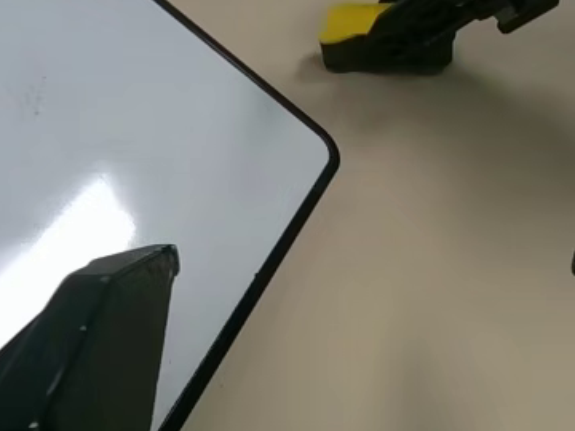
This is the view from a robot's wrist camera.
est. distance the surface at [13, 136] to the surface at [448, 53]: 249 mm
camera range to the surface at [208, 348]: 181 mm
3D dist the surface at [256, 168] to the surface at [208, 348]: 72 mm
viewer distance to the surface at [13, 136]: 185 mm
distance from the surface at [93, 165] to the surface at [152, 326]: 112 mm
